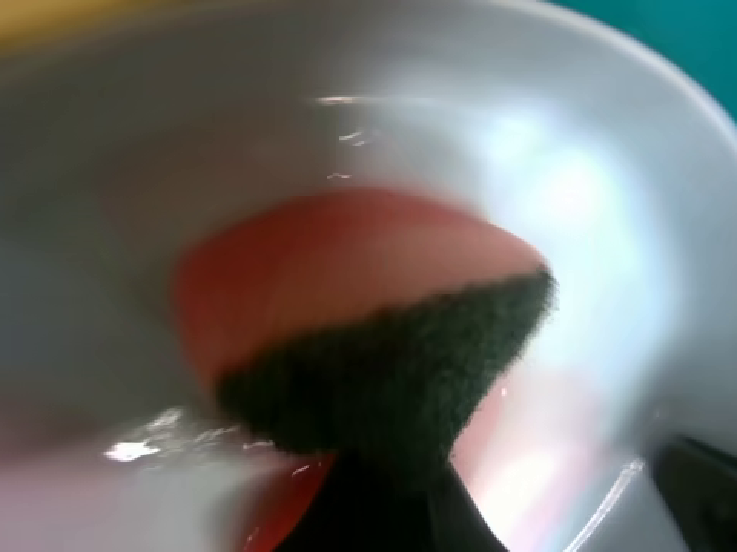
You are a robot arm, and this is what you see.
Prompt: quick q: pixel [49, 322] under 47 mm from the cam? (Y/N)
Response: N

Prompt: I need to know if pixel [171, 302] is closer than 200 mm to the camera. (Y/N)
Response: Y

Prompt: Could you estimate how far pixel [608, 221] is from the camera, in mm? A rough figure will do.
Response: 98

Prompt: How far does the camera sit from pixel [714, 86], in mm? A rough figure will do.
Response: 94

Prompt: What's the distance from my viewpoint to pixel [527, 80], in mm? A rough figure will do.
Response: 82

